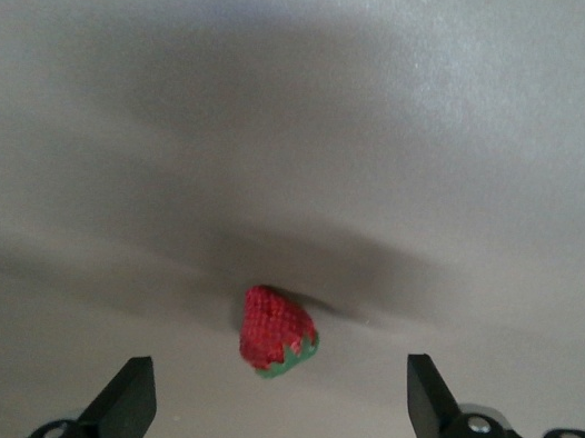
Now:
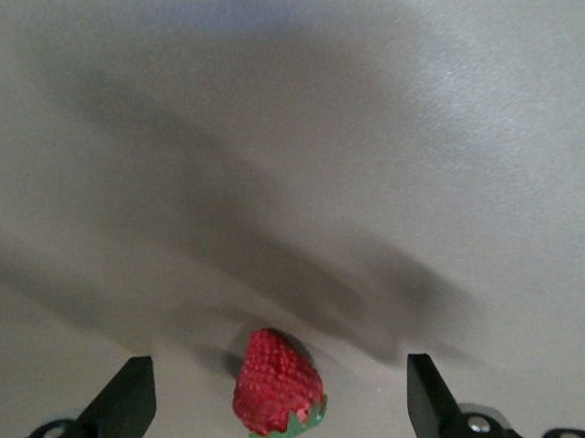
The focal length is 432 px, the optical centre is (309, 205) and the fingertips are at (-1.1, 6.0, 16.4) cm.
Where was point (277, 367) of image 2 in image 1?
[269, 312]
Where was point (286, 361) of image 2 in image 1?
[276, 307]
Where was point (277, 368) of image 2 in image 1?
[269, 313]
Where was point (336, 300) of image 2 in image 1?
[319, 265]
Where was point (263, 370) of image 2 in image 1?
[257, 317]
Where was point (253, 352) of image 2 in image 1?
[248, 305]
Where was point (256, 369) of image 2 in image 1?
[252, 317]
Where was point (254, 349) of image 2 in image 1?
[249, 303]
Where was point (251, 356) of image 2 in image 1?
[247, 308]
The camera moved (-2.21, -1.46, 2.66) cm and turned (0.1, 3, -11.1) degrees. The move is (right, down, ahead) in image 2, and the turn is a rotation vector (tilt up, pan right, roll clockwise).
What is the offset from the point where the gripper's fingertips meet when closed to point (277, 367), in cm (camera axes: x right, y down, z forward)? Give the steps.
In image 1: (269, 312)
Lens distortion: small
Without the rotation = (269, 312) rotated by (-0.1, -3, 11.1) degrees = (226, 302)
Disparity in y = 302 - 367 = -65 px
Pixels from centre = 302 - 205 = 97 px
Depth = (focal length * move down - pixels from centre * move ahead) / disparity = (432 * (-1.46) - 97 * 2.66) / (-65) = (-630.72 - 258.02) / (-65) = -888.74 / (-65) = 13.7 cm
Right of the camera = (x - centre x) * depth / focal length = (277 - 309) * 13.7 / 432 = -1.0 cm
Down from the camera = (y - centre y) * depth / focal length = (367 - 205) * 13.7 / 432 = 5.1 cm
Offset = (right, down, depth) - fingertips = (-1.0, 5.1, 13.7) - (-1.1, 6.0, 16.4) = (0.1, -0.9, -2.7) cm
Would the fingertips close on that exact spot? maybe
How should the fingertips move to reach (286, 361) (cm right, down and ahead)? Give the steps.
In image 1: (276, 307)
Lens distortion: small
Without the rotation = (276, 307) rotated by (-0.1, -3, 11.1) degrees = (234, 298)
Disparity in y = 298 - 361 = -63 px
Pixels from centre = 298 - 205 = 93 px
Depth = (focal length * move down - pixels from centre * move ahead) / disparity = (432 * (-1.46) - 93 * 2.66) / (-63) = (-630.72 - 247.38) / (-63) = -878.1 / (-63) = 13.9 cm
Right of the camera = (x - centre x) * depth / focal length = (286 - 309) * 13.9 / 432 = -0.7 cm
Down from the camera = (y - centre y) * depth / focal length = (361 - 205) * 13.9 / 432 = 5.0 cm
Offset = (right, down, depth) - fingertips = (-0.7, 5.0, 13.9) - (-1.1, 6.0, 16.4) = (0.4, -1.0, -2.5) cm
Would the fingertips close on that exact spot? maybe
